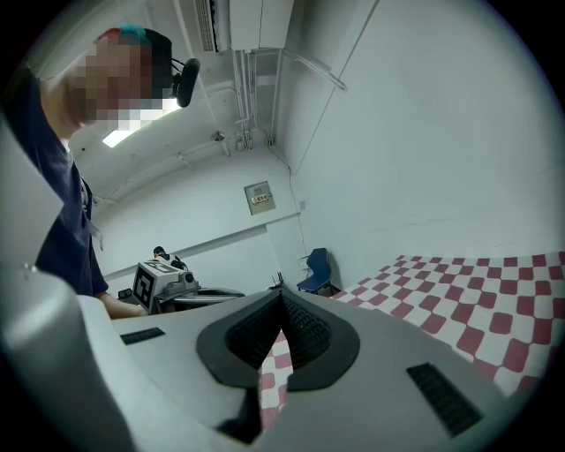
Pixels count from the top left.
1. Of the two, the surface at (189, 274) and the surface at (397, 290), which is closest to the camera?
the surface at (189, 274)
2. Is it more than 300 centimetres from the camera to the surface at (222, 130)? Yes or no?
no
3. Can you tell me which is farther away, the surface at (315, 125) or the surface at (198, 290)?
the surface at (315, 125)
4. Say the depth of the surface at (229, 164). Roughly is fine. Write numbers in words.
two hundred forty centimetres
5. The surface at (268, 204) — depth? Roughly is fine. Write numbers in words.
two hundred forty centimetres
